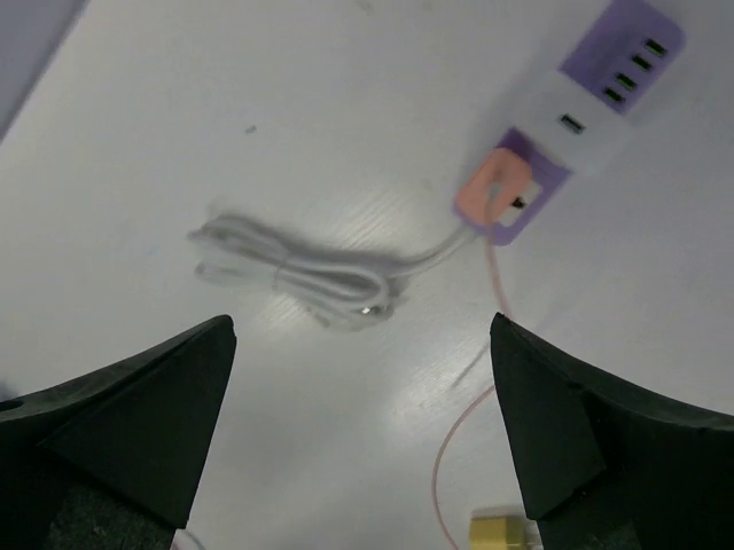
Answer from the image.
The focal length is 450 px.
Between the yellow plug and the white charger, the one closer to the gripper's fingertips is the white charger.
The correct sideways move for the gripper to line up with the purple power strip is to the right.
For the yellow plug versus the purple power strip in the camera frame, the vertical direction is down.
